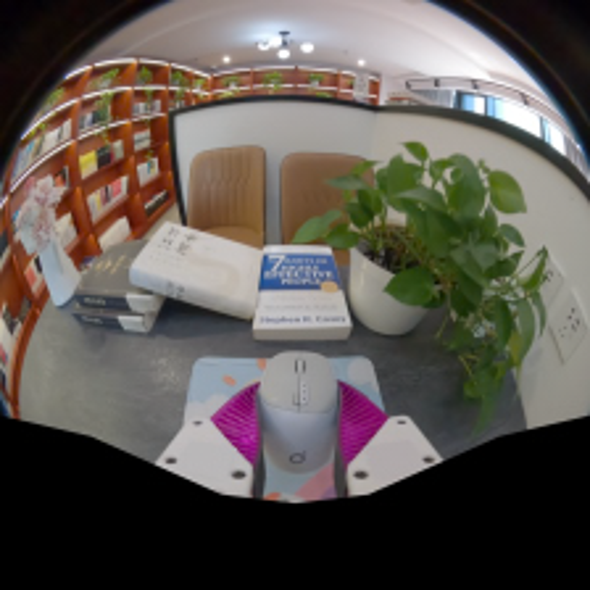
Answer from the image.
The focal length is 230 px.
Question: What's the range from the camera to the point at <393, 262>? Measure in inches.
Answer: That's 11.9 in.

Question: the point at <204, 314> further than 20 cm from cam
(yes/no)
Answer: yes

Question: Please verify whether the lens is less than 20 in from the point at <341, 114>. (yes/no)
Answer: no

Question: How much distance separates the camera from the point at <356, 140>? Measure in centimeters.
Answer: It's about 99.8 cm away.

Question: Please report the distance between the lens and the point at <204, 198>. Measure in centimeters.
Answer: Approximately 105.8 cm.

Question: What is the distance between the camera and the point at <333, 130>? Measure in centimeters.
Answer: The camera is 96.7 cm from the point at <333, 130>.

